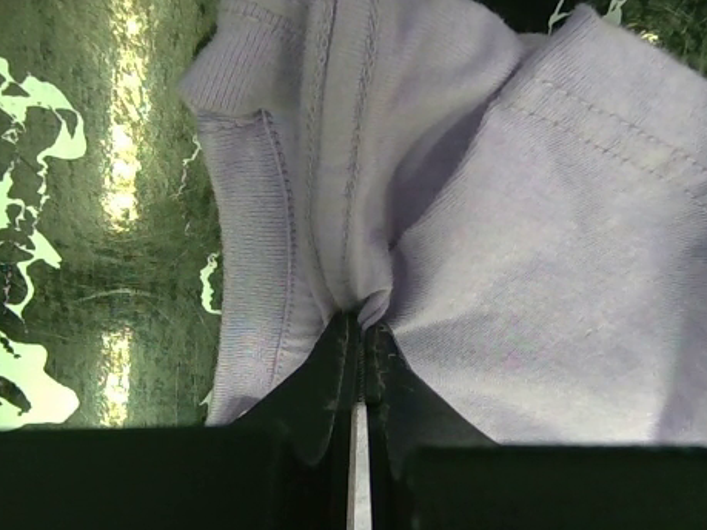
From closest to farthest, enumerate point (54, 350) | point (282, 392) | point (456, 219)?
point (282, 392) < point (456, 219) < point (54, 350)

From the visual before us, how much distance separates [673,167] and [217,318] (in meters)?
0.109

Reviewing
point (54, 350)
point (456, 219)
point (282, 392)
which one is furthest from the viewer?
point (54, 350)

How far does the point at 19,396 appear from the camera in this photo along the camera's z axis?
0.524 feet

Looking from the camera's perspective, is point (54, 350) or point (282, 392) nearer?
point (282, 392)

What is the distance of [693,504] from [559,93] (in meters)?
0.092

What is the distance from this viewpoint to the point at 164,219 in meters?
0.132

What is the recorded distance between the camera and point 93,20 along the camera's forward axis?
10.7 cm

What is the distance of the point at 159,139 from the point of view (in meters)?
0.121

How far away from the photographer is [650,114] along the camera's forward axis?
113 mm

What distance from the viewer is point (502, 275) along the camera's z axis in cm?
13.6

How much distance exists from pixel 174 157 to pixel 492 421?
4.33 inches

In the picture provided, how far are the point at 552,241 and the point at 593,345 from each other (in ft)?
0.122

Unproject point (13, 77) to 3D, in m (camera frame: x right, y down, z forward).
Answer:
(-0.063, -0.035, 0.111)

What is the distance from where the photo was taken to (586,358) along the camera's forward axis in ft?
0.505

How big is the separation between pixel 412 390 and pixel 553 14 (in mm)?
75

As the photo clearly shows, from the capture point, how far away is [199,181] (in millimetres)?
127

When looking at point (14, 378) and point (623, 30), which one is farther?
point (14, 378)

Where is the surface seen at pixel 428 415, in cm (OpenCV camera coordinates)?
(1.1, 2.2, 8.6)

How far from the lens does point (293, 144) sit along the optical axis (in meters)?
0.116

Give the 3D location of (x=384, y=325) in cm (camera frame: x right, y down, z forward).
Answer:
(0.7, 1.4, 13.6)

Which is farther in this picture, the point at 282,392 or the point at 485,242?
the point at 485,242

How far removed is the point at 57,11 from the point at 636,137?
0.110m
